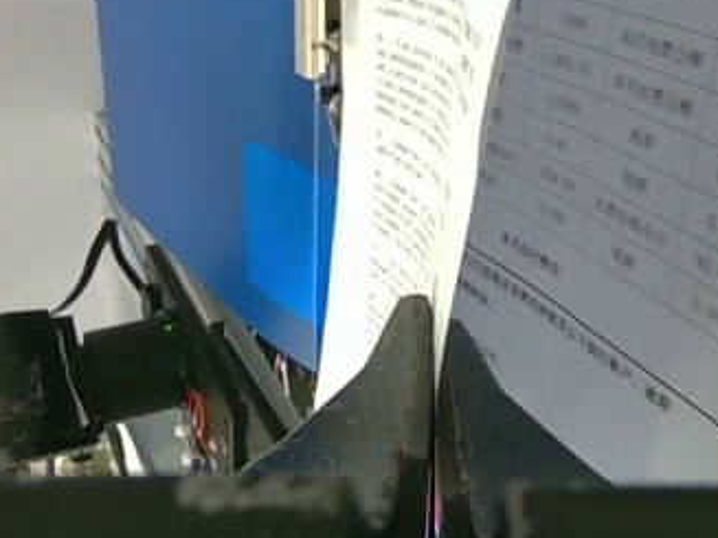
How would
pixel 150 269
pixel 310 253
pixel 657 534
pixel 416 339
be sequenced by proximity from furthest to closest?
pixel 150 269 → pixel 310 253 → pixel 416 339 → pixel 657 534

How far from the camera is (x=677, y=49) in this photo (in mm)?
160

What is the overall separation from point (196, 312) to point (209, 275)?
0.118 m

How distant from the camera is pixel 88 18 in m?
0.745

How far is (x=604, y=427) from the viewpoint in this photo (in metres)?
0.202

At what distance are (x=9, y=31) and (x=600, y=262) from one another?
2.176 feet

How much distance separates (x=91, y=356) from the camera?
55.6cm

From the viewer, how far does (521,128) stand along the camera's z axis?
209 mm

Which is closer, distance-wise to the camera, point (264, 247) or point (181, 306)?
point (264, 247)

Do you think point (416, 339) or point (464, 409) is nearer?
point (464, 409)

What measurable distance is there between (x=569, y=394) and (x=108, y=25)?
1.277ft

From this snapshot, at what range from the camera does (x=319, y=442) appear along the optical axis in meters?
0.089

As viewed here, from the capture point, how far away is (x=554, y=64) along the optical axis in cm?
19.3

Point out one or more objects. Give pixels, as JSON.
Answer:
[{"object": "top sheet", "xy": [431, 16]}]

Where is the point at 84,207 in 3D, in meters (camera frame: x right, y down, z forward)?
(-0.260, -0.060, 0.848)

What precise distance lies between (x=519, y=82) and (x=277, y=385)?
28.0 cm

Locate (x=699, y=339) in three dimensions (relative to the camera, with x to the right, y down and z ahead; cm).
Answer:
(6.9, 1.4, 17.0)

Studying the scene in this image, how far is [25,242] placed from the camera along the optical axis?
84.4 centimetres
